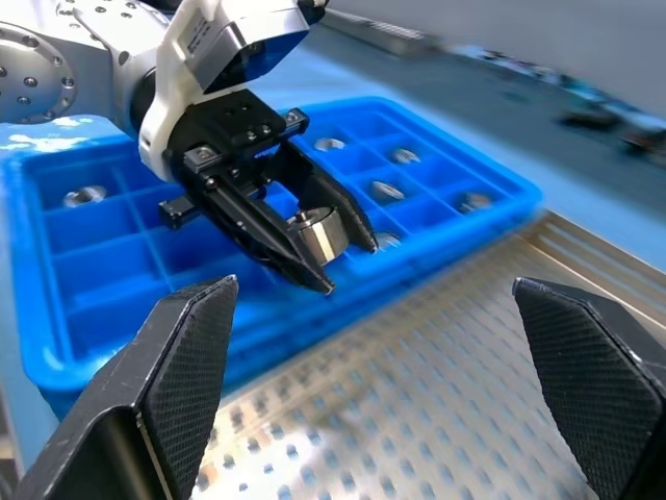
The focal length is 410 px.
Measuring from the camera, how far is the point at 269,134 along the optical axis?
0.212 metres

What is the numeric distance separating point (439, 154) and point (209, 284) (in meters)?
0.348

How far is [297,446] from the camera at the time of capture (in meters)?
0.214

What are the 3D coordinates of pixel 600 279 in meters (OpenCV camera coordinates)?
(0.233, 0.022, 0.342)

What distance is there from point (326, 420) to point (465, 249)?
168mm

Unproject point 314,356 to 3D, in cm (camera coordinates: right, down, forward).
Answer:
(-0.7, 6.4, 25.4)

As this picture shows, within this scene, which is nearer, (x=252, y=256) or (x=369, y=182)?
(x=252, y=256)

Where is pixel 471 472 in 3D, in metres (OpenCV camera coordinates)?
(0.078, 0.117, 0.216)

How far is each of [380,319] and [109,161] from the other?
23.3cm

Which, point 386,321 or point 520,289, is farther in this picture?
point 386,321

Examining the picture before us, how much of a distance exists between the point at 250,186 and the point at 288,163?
0.028m

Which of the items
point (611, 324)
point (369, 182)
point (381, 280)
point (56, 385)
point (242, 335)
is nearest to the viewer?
point (611, 324)

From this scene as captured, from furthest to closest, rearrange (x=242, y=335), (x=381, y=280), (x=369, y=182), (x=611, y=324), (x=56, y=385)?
(x=369, y=182) → (x=381, y=280) → (x=242, y=335) → (x=56, y=385) → (x=611, y=324)

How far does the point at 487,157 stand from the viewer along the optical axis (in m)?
0.372

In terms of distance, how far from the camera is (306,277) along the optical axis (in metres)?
0.192

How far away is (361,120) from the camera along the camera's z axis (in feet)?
1.428

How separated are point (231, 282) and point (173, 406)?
40 mm

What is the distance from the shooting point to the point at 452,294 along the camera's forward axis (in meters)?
0.313

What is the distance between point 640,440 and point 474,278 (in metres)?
0.276

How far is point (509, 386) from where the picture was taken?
259 mm

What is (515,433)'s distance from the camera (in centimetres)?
23.5

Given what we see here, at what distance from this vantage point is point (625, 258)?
1.078 feet

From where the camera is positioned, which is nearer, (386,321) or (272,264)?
(272,264)
